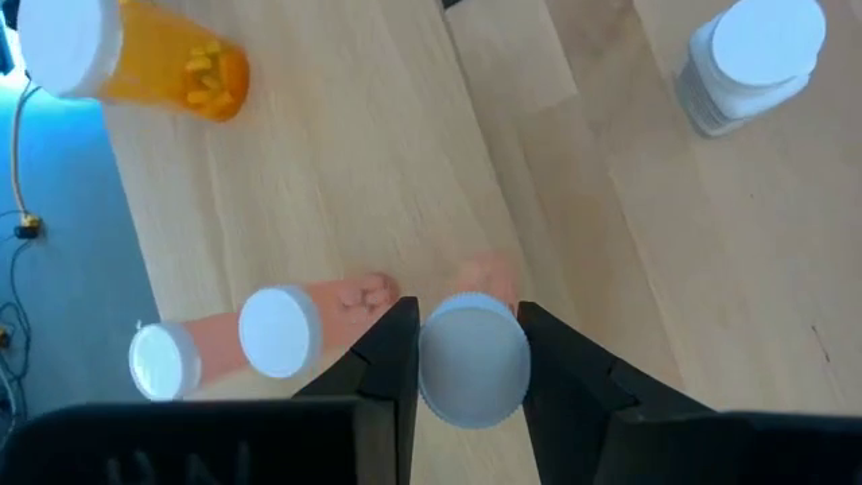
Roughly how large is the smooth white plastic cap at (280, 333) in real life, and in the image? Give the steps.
Physical size ≈ 2.6 cm
Edge pixels: (276, 287), (284, 377)
Size in pixels = sqrt((284 - 276)^2 + (377 - 287)^2) = 90 px
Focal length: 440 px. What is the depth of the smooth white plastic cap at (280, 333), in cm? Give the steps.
Distance = focal length * physical size / size in pixels = 440 * 2.6 / 90 = 12.7 cm
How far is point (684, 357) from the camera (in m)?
0.272
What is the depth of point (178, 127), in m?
0.220
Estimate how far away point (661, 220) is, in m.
0.272
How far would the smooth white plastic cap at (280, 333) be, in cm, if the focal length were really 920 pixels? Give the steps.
Distance = focal length * physical size / size in pixels = 920 * 2.6 / 90 = 26.6 cm
